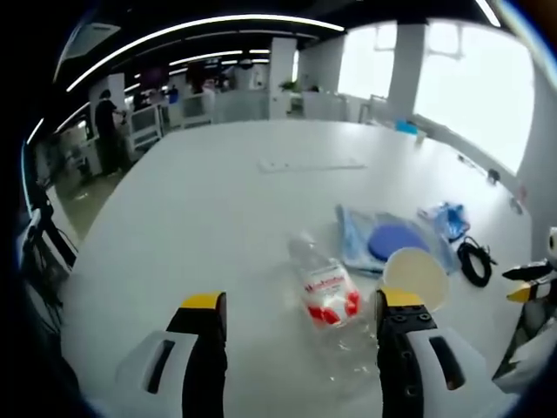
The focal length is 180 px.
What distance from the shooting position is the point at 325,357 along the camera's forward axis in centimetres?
14.0

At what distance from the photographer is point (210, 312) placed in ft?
0.26

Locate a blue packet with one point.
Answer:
(448,218)

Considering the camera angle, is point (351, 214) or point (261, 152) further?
point (261, 152)

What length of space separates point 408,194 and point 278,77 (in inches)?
215.58

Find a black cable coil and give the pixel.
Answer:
[474, 261]

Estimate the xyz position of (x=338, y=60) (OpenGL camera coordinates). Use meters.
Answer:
(0.967, 3.601, -3.137)

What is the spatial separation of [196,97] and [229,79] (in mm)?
638

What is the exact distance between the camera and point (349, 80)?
3.12 metres

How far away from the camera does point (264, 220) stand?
0.29 m

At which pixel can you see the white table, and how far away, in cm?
[200,209], 29.5 cm

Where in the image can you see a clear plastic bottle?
(326,294)

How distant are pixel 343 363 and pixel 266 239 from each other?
187 millimetres

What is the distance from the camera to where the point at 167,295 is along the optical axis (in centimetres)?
16.8

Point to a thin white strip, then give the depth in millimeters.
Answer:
(309, 163), 461 millimeters

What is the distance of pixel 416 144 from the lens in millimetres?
881

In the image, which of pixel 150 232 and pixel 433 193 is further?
pixel 433 193

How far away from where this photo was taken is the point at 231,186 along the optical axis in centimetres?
35.6

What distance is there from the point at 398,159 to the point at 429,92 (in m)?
2.33

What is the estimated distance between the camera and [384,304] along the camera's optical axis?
8.5 cm

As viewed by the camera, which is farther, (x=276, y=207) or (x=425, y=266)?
(x=276, y=207)

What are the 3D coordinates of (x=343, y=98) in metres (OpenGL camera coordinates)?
(0.428, 1.062, -1.424)

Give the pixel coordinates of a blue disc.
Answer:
[392, 239]
